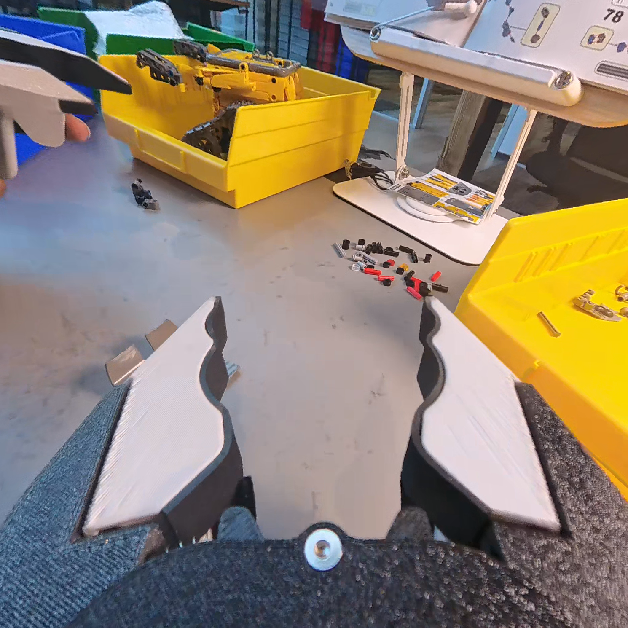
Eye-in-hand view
Compute the depth of point [555, 361] in camera coordinates. A rough figure will do. Spell it out.
nineteen centimetres
At what distance from the camera does point [34, 119] appear? A rough figure will do. Spell it out.
twenty-four centimetres
How far does point [71, 155] lie from the point of view of this shot? A rough figure will do. Spell it out.
forty-four centimetres
